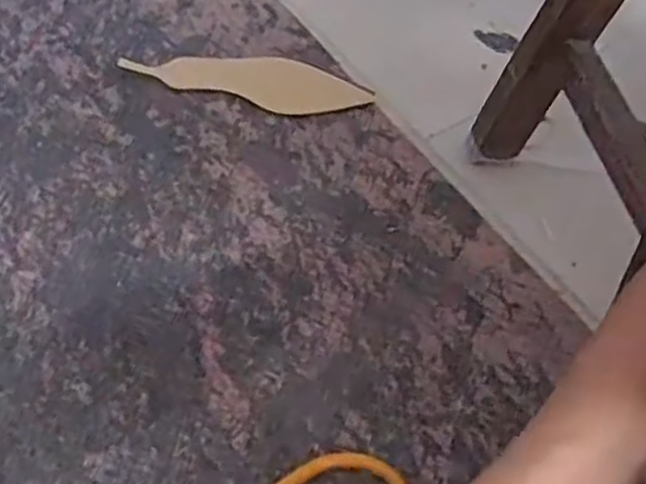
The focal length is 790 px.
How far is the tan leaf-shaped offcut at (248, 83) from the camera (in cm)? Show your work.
Edge pixels: (123, 59), (342, 110)
True size: about 24.1 cm
Size in the image = sqrt((342 - 123)^2 + (110 - 59)^2) = 225 px
Depth = focal length * true size / size in the image = 790 * 24.1 / 225 = 84.6 cm
